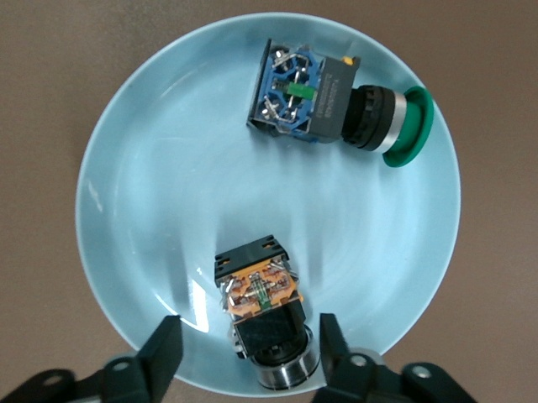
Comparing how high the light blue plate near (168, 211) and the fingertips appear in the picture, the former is higher.
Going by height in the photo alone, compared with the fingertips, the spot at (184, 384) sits lower.
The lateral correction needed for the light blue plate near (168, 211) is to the left.
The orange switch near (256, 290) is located 3 centimeters from the end effector's fingertips.
